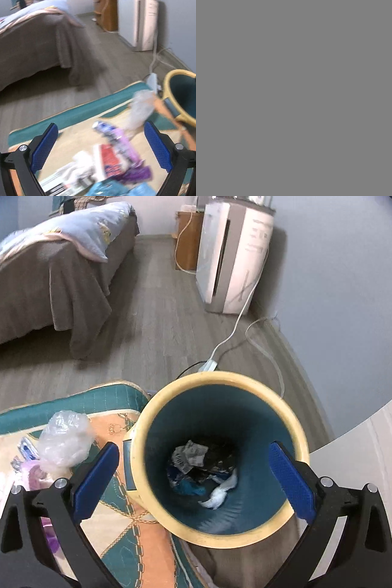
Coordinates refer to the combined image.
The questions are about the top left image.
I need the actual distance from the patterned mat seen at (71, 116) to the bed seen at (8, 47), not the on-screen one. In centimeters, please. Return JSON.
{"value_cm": 61.6}

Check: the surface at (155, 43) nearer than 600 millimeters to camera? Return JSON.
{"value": false}

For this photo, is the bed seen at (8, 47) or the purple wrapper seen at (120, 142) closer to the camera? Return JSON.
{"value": "purple wrapper"}

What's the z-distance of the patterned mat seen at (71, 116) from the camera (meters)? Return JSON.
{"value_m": 0.316}

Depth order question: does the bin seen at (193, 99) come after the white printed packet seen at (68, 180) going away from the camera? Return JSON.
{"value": true}

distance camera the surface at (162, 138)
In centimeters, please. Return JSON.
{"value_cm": 7.7}

